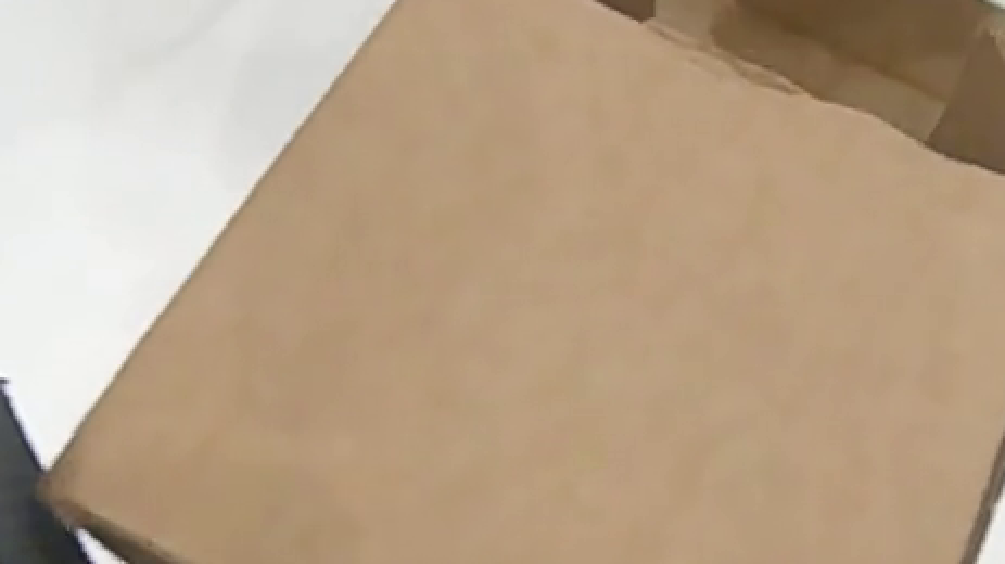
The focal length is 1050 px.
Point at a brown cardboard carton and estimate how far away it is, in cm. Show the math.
Location: (584, 411)
Edges: (273, 165), (986, 515)
Span in pixels = √((986 − 273)² + (515 − 165)²) = 794 px
Real span ≈ 7.7 cm
Distance = focal length × real span ÷ span in pixels = 1050 × 7.7 ÷ 794 = 10.2 cm
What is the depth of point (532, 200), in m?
0.105
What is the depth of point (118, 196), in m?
0.195
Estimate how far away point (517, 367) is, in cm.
9.7
